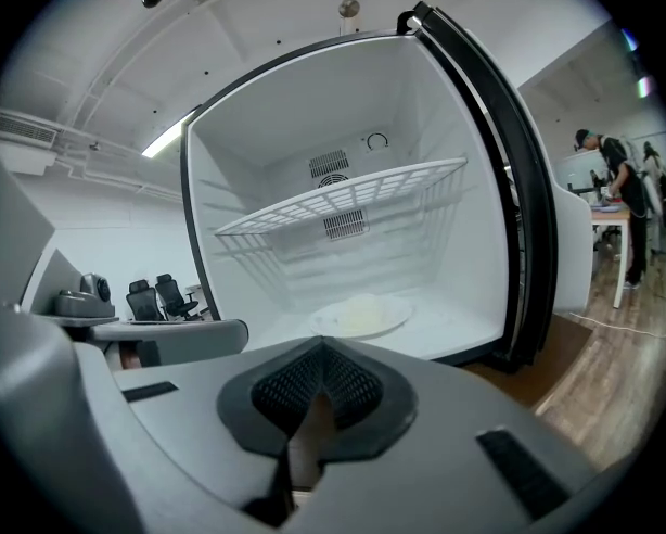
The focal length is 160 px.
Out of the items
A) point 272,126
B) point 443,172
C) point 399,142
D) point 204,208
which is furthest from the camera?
point 399,142

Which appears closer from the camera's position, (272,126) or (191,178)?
(191,178)

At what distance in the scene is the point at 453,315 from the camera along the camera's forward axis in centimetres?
21.3

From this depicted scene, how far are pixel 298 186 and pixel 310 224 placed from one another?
9.6 cm

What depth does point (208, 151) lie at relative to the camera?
0.203 m

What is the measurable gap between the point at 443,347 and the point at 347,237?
0.903ft

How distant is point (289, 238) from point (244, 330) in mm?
299

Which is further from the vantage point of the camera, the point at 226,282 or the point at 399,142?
the point at 399,142

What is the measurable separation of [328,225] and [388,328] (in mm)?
248

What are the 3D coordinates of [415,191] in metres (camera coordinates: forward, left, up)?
(0.288, -0.165, 0.148)

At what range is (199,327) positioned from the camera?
83mm

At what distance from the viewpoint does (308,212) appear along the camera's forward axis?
0.257m

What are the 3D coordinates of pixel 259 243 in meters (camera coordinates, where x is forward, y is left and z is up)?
(0.327, 0.155, 0.049)

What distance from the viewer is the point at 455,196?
189 mm

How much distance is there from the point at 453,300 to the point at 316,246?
0.989 ft

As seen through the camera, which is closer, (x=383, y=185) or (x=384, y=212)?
(x=383, y=185)

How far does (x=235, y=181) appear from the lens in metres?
0.271

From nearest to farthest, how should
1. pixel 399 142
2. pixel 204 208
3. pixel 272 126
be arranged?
pixel 204 208
pixel 272 126
pixel 399 142

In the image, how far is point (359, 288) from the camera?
381 mm

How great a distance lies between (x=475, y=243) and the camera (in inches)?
6.90

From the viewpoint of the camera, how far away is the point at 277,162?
1.159ft

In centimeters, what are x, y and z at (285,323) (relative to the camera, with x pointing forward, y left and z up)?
(33.3, 10.0, -12.2)

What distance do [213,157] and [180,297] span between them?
3.721 m
